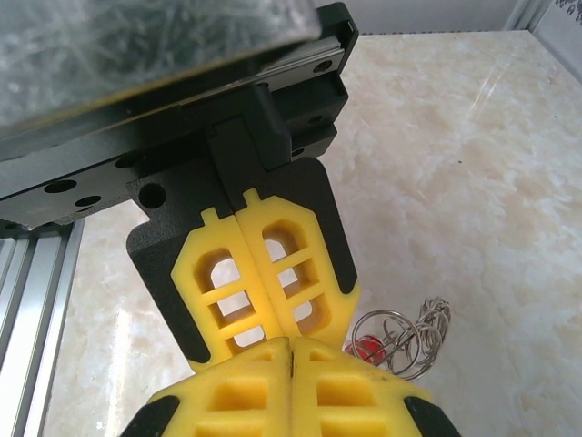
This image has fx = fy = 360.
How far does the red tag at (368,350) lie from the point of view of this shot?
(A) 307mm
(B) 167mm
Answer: (A) 307mm
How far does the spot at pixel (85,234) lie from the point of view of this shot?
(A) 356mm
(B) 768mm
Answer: (A) 356mm
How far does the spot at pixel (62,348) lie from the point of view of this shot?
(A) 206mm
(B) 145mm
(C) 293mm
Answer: (C) 293mm
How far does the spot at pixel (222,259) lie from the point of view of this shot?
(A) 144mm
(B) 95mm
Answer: (B) 95mm
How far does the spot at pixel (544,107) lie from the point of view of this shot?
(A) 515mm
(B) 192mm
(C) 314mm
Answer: (A) 515mm
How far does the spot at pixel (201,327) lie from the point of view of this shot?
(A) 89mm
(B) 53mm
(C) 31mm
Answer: (A) 89mm
